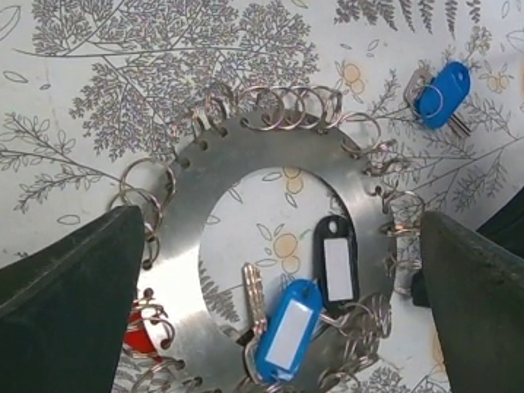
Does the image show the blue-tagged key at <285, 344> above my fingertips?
no
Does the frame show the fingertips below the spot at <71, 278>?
no
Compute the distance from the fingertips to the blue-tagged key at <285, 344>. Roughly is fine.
around 5 inches
